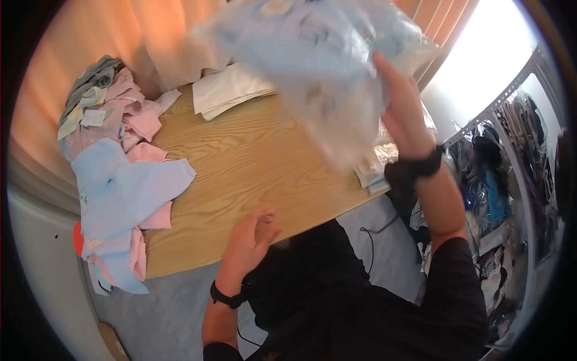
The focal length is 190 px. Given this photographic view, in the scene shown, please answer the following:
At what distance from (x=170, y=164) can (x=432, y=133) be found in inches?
29.72

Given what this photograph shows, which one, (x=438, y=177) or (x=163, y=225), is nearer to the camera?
(x=438, y=177)

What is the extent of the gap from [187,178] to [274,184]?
0.215 m

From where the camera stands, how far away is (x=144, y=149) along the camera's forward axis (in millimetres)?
378

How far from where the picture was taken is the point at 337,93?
184 mm

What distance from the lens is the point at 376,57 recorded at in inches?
7.51

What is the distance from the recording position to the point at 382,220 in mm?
1219

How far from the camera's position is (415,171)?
220 mm

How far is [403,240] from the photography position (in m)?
1.082

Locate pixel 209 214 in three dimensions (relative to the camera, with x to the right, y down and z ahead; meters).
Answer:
(-0.183, 0.091, 0.380)

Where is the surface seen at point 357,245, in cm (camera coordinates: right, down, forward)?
(44.1, 47.3, 110.2)

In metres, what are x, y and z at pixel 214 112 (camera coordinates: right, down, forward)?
(-0.217, -0.174, 0.467)

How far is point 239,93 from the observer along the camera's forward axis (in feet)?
1.562

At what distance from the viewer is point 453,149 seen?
63.7cm

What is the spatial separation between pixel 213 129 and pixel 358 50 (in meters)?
0.418

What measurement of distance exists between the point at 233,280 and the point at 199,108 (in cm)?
44.7

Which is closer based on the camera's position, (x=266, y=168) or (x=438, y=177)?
(x=438, y=177)

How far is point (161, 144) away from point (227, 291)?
0.436m

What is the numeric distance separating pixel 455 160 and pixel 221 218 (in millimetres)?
982

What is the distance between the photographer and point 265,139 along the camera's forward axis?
0.465 m
